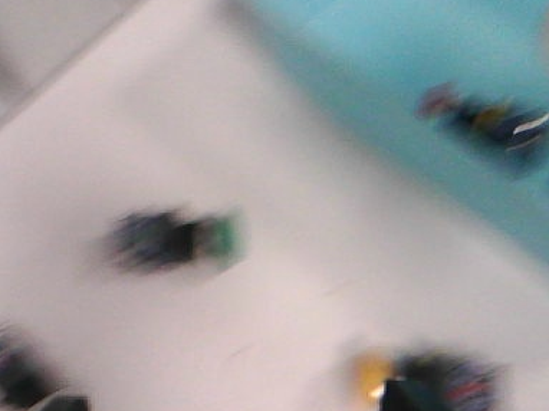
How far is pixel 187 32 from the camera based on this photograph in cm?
54.4

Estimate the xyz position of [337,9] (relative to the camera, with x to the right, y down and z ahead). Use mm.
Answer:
(47, -147, 532)

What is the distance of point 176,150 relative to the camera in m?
0.510

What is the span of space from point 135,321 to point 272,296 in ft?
0.304

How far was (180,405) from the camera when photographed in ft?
1.460

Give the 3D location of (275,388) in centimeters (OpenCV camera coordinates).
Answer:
(0.0, 11.5, 44.3)

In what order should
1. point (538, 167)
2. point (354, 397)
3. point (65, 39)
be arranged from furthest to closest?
point (65, 39), point (538, 167), point (354, 397)

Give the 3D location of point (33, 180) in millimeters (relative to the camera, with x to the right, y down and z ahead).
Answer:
(-176, -18, 511)

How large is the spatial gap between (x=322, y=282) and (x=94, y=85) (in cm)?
23.1

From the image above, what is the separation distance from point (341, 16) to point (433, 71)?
81mm

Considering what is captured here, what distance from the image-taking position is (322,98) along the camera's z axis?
1.682 ft

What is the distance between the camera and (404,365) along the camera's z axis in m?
0.421

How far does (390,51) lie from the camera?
0.516 meters

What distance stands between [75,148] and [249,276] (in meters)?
0.165

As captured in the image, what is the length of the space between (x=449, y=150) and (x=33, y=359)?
0.299m

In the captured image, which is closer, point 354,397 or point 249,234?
point 354,397

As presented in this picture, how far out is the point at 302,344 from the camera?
452mm

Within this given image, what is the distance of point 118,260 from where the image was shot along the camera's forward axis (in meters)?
0.484

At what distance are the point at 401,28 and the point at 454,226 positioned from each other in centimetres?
15.5

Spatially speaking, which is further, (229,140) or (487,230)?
(229,140)

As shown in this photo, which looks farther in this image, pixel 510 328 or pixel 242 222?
pixel 242 222

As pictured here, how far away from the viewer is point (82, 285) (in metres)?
0.479

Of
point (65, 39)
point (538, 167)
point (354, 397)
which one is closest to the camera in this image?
point (354, 397)
